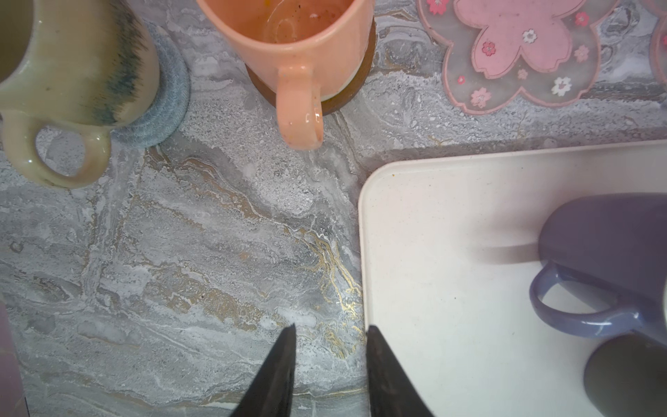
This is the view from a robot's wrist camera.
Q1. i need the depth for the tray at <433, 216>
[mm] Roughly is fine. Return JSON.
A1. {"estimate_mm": 205}

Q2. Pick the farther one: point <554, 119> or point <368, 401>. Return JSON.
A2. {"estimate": "point <368, 401>"}

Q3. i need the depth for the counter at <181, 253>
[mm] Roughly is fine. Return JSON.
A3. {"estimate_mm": 226}

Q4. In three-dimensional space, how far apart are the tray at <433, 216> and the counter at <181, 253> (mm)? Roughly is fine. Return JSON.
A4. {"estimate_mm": 237}

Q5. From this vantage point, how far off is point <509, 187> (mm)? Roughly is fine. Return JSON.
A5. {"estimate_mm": 198}

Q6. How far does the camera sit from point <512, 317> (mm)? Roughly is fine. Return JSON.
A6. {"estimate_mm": 209}

